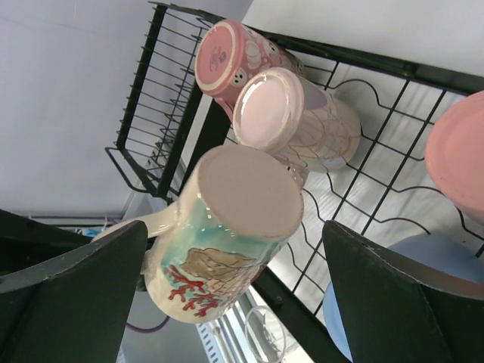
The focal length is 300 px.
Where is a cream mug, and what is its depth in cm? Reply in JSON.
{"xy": [288, 119], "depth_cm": 24.8}
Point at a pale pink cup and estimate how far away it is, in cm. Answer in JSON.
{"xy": [454, 149], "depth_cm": 15.1}
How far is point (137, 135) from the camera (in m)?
0.62
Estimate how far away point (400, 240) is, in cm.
28.8
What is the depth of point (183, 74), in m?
0.59
